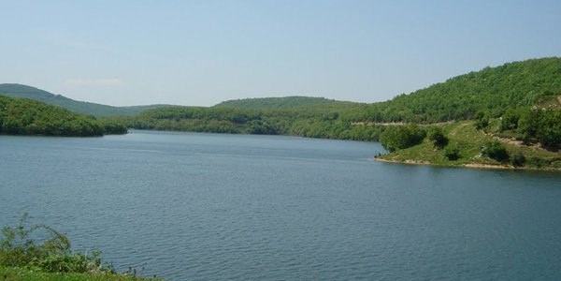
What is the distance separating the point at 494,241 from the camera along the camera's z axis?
44625 mm

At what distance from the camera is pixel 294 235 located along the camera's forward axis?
141 ft

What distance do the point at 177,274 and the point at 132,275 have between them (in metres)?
6.19

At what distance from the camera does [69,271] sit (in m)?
24.4

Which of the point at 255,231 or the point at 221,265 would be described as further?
the point at 255,231

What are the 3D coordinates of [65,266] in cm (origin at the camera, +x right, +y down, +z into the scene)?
(-883, 517, 2466)

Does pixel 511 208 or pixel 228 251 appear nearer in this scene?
pixel 228 251

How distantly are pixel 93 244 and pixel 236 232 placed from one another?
33.5 feet

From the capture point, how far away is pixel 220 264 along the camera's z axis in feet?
112

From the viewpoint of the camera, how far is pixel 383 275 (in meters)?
33.7

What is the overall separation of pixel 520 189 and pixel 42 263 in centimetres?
6747

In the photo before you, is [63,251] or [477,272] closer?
[63,251]

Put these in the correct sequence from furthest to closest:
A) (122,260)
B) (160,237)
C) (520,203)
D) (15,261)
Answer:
(520,203) > (160,237) > (122,260) > (15,261)

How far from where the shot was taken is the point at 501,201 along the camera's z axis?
2616 inches

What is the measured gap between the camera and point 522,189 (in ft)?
256

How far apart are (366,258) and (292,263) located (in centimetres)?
509

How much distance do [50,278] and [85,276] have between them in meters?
1.47

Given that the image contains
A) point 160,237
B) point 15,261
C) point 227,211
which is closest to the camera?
point 15,261

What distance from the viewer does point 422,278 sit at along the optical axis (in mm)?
33625

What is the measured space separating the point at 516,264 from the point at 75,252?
26770 millimetres

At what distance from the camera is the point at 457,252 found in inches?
1590

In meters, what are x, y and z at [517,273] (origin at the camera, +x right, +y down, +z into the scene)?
(13.97, 7.85, 35.31)

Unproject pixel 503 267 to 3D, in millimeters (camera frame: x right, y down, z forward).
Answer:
(13709, 7788, 36844)
